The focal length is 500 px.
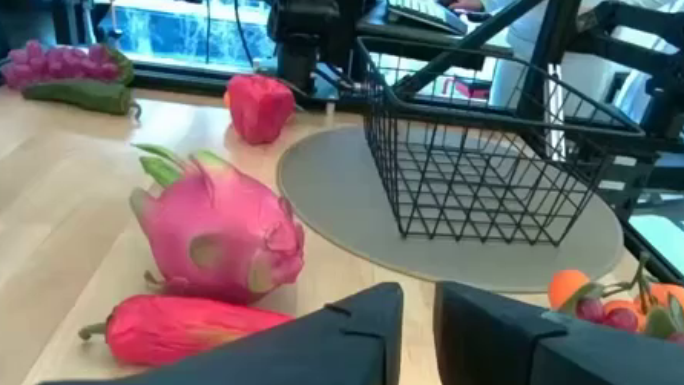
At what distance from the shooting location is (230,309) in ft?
0.96

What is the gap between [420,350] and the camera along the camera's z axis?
31.7cm

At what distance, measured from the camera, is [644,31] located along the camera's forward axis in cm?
75.0

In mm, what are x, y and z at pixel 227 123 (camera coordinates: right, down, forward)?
(-143, -86, 640)

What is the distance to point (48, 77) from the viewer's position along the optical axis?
2.124 ft

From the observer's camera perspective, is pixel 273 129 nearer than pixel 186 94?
Yes

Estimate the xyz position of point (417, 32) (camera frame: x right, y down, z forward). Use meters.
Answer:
(0.173, -0.359, 1.132)

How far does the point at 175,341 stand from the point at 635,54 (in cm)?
80.5

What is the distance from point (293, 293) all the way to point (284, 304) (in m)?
0.01

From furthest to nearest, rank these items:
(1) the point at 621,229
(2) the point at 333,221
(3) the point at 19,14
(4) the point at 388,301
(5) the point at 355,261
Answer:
1. (3) the point at 19,14
2. (1) the point at 621,229
3. (2) the point at 333,221
4. (5) the point at 355,261
5. (4) the point at 388,301

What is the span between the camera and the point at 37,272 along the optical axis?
1.117 feet

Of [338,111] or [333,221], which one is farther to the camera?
[338,111]

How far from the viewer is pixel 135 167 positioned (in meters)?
0.50

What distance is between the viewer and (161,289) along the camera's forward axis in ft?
1.12

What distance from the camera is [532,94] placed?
759mm

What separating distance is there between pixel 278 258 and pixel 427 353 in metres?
0.11

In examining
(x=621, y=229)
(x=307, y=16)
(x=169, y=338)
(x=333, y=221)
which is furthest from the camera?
(x=307, y=16)

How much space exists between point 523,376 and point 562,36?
2.501 ft

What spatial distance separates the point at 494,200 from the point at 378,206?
143 millimetres

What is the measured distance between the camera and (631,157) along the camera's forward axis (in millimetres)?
806

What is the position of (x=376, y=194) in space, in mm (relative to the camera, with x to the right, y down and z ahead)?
(36, 2, 518)

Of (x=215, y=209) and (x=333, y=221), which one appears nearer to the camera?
(x=215, y=209)

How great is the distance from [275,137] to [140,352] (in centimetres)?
36.8
